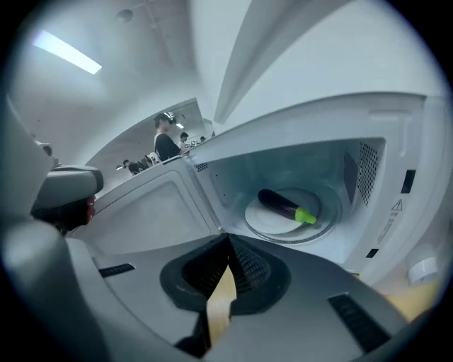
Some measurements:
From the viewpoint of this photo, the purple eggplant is 227 mm away.
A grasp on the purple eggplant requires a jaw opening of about 39 mm.
